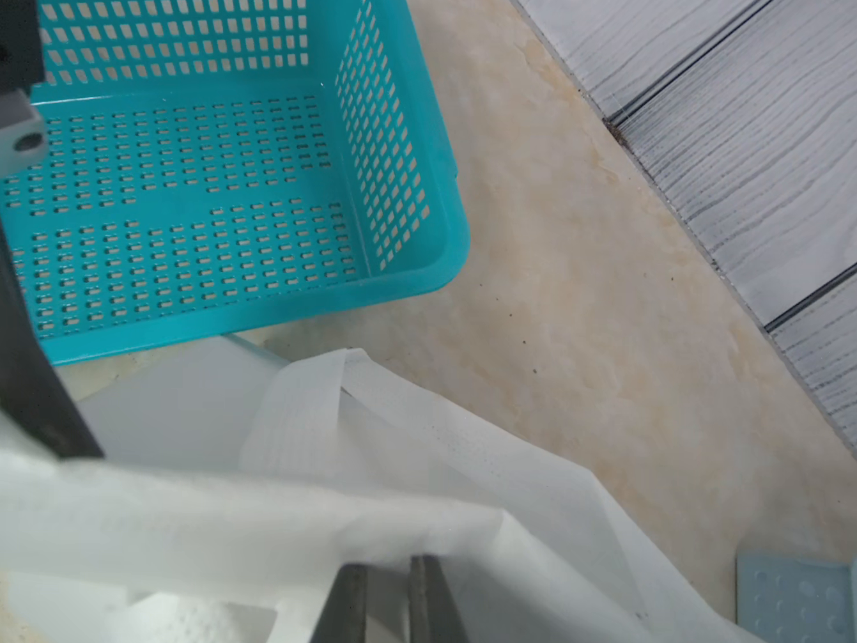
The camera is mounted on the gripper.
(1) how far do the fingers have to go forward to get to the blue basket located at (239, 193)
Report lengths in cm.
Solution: 27.9
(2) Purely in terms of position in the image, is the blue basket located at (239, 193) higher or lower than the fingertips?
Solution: higher
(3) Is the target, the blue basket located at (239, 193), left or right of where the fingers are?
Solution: left
